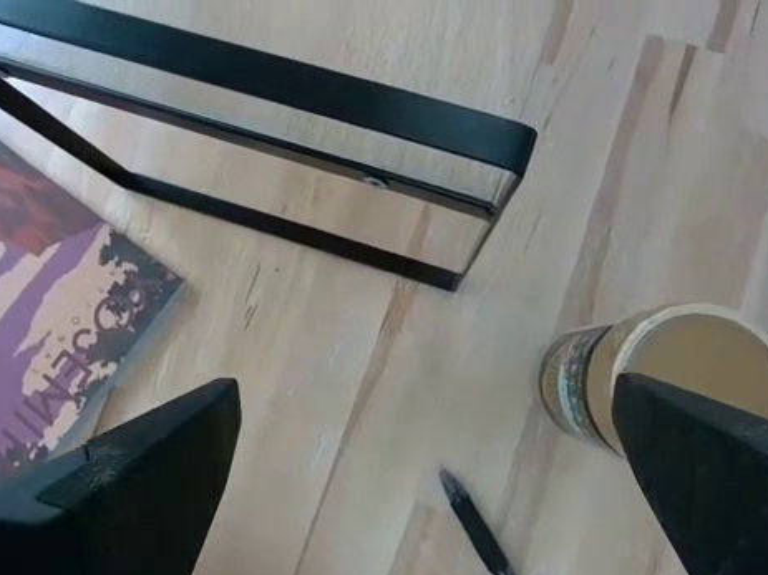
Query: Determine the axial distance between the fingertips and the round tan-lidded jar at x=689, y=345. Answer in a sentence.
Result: The round tan-lidded jar at x=689, y=345 lies ahead of the gripper tips, along the gripper axis, by 0.064 meters.
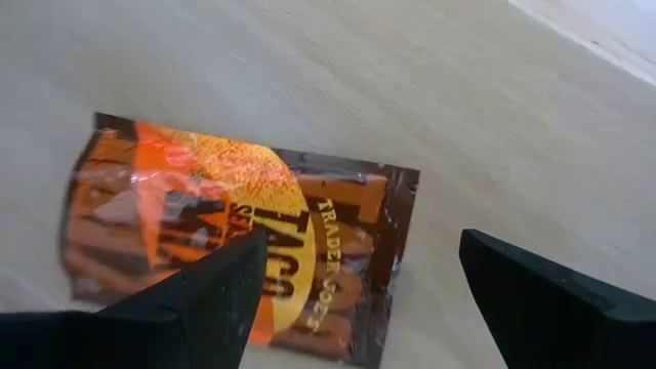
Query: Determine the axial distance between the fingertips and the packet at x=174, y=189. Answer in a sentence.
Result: The packet at x=174, y=189 lies ahead of the gripper tips, along the gripper axis, by 0.016 meters.
